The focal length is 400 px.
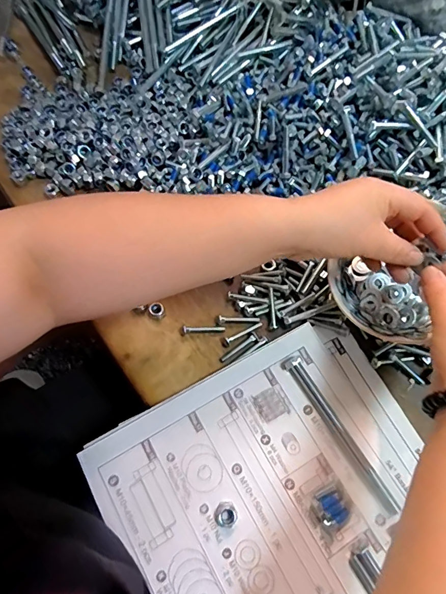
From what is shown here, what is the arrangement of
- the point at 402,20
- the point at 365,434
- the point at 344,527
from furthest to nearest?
the point at 402,20 → the point at 365,434 → the point at 344,527

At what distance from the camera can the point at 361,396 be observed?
1.246ft

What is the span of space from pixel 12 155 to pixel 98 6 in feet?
0.84

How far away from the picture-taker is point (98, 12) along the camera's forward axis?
54.3 cm

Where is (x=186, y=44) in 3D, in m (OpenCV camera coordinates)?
(-0.050, -0.339, 0.535)

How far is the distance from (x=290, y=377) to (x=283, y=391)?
0.049ft

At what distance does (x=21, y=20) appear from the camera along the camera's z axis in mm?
562

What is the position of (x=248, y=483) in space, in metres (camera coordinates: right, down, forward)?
(0.022, 0.158, 0.337)

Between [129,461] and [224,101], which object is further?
[224,101]

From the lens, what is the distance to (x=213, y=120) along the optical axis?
0.47 m

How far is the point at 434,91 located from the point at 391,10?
0.488 feet

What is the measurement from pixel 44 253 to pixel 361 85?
36.7 centimetres

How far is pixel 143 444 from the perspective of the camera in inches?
13.51

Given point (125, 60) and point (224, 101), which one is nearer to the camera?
point (224, 101)

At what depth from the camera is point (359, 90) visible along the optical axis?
1.375 feet

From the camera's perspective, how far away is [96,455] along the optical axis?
336mm

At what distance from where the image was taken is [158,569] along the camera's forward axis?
0.31m

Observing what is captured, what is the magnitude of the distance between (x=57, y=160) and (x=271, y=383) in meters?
0.35

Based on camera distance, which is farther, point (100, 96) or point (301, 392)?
point (100, 96)

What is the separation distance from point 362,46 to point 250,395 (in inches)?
16.13

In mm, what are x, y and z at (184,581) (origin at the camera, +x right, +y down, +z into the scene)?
(-30, 220, 309)

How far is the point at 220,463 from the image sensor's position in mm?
343

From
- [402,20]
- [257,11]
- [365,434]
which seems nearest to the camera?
[365,434]
